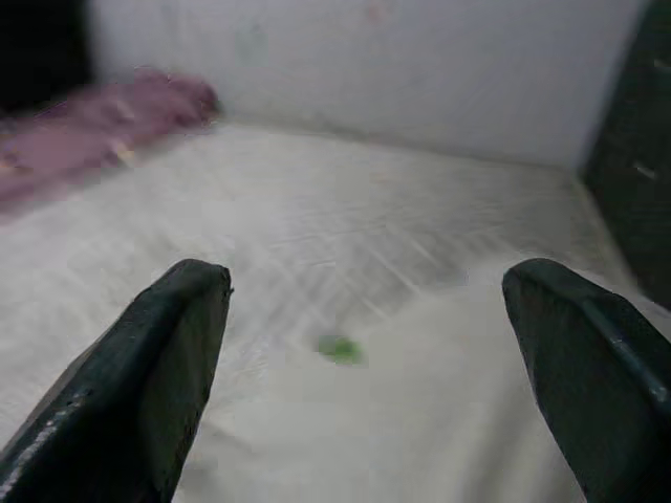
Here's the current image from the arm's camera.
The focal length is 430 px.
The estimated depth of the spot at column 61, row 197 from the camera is 97 centimetres.
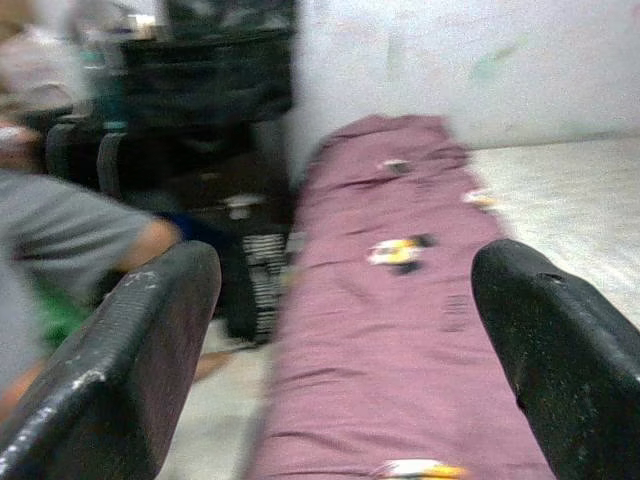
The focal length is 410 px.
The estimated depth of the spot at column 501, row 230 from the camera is 84 centimetres.
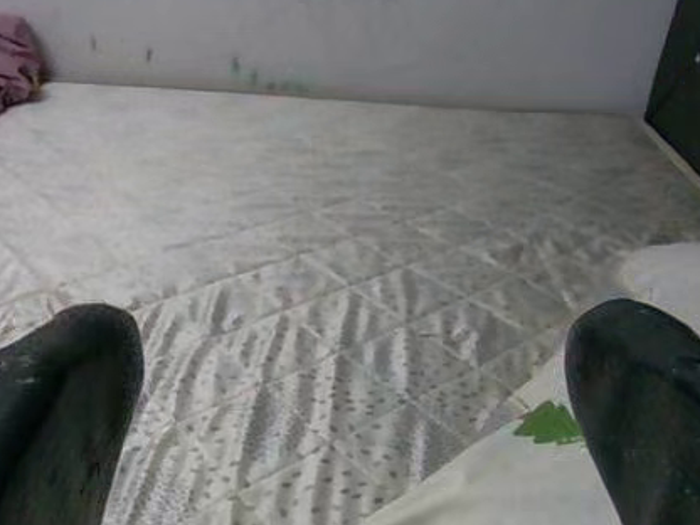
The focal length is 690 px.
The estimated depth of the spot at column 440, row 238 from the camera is 92 centimetres.
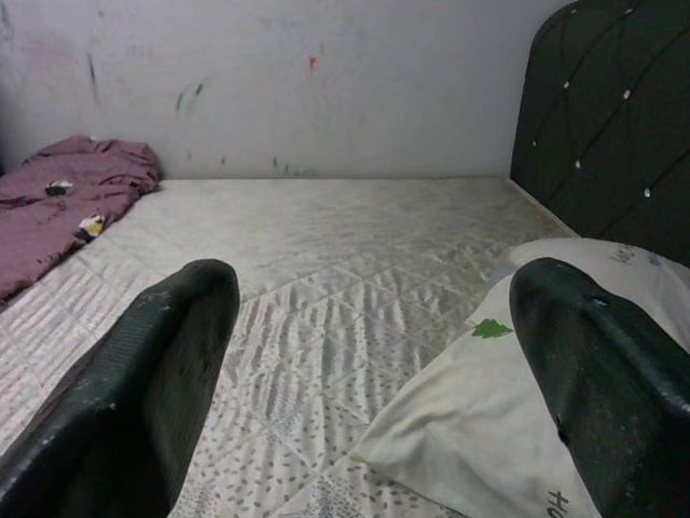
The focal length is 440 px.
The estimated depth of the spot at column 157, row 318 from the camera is 7 centimetres.
